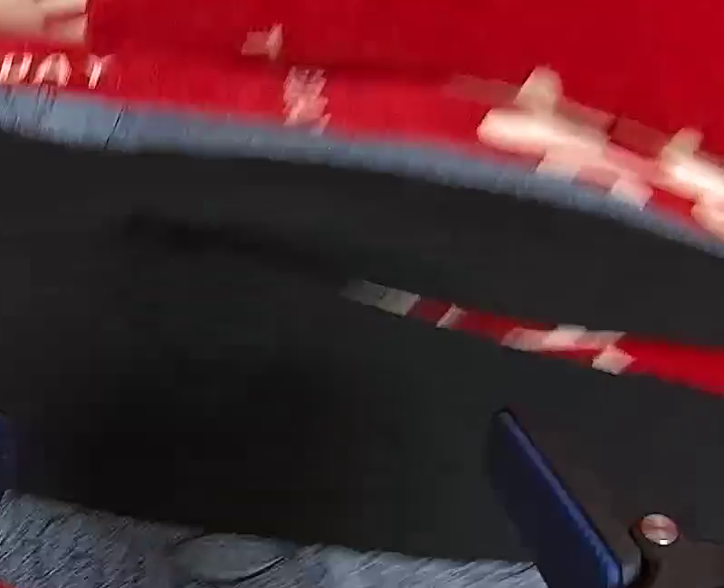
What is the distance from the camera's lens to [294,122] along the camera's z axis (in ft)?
1.44

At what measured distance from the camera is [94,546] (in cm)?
21.9

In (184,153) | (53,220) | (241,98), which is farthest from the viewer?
(241,98)

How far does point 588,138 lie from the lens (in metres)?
0.51

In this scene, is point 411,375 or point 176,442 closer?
point 176,442

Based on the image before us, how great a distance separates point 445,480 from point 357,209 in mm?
186

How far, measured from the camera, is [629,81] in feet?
1.50

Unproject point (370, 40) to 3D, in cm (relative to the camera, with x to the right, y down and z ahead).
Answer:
(1.4, -21.9, 45.2)

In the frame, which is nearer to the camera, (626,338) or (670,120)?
(626,338)

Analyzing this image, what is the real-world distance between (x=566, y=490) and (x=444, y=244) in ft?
0.92

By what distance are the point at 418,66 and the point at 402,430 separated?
0.34 m

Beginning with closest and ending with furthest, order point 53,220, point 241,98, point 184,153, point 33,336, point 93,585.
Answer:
point 93,585, point 33,336, point 53,220, point 184,153, point 241,98

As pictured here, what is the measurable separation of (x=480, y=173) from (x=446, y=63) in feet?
0.39

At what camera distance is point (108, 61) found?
458 millimetres

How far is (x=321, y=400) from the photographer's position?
27.7 cm

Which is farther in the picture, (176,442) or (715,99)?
(715,99)

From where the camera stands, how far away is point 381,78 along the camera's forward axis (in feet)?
1.61

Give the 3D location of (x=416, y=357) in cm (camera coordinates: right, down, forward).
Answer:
(3.0, 3.4, 30.1)

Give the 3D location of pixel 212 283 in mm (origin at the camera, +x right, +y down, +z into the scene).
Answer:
(-83, -5, 303)

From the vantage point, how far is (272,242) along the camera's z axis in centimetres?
33.4

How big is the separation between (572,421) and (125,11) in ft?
1.62

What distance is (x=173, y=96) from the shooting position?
0.45 m

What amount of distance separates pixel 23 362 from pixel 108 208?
128mm
